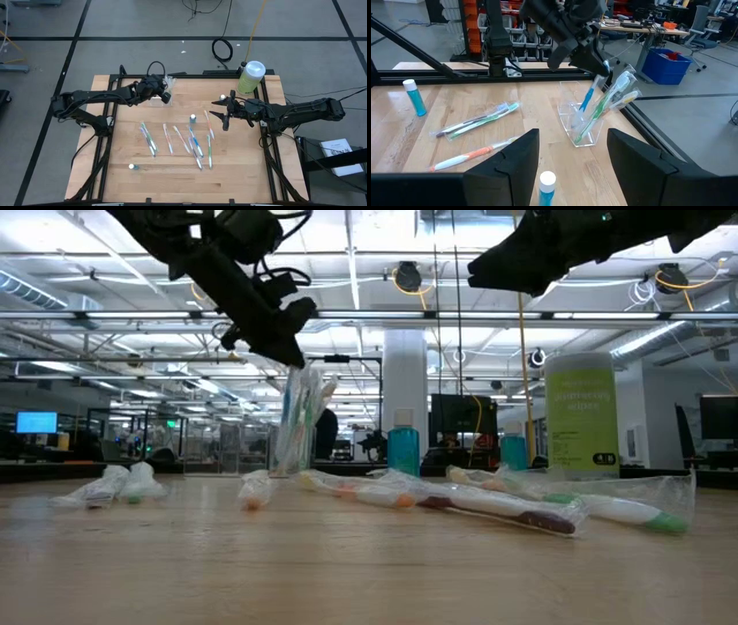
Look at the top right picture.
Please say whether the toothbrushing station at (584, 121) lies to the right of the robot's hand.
yes
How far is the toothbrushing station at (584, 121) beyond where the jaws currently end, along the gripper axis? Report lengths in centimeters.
27.7 cm
